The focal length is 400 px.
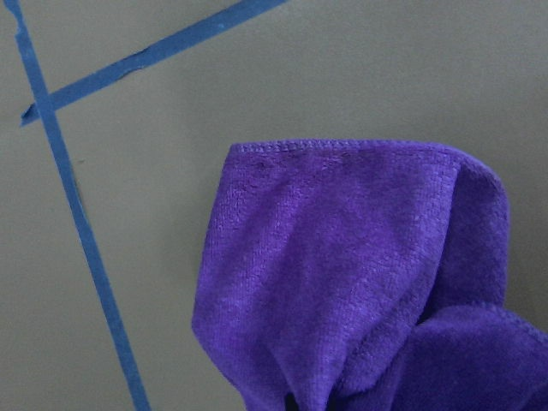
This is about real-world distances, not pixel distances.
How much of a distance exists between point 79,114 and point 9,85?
5.0 centimetres

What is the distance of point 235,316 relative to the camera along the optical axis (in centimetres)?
17.1

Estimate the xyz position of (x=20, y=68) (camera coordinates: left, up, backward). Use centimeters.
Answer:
(14.7, 7.8, -22.7)

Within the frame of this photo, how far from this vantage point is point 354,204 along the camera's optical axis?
6.69 inches

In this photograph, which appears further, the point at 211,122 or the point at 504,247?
the point at 211,122

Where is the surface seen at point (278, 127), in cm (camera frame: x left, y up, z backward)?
(-0.2, 3.8, -19.7)

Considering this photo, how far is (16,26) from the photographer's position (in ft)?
0.742

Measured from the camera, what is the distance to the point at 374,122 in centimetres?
18.6

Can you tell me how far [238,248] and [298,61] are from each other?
0.311 feet

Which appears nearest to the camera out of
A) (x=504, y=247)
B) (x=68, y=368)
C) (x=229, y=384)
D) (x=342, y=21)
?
(x=504, y=247)

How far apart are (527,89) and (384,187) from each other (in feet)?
0.253

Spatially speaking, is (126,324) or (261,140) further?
(126,324)

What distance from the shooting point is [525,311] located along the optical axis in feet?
0.581

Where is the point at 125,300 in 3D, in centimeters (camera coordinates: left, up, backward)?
(8.4, -5.4, -22.3)

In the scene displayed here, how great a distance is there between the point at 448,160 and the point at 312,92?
7.0cm

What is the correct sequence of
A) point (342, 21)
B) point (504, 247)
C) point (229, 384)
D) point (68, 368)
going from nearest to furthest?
1. point (504, 247)
2. point (342, 21)
3. point (229, 384)
4. point (68, 368)

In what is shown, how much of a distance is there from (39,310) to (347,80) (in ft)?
0.718

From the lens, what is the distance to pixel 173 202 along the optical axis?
21.2cm

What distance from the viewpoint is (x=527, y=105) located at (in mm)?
172

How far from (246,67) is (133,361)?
0.173 meters

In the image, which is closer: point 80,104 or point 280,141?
point 280,141

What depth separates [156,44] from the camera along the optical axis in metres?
0.208

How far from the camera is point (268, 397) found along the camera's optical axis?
159mm
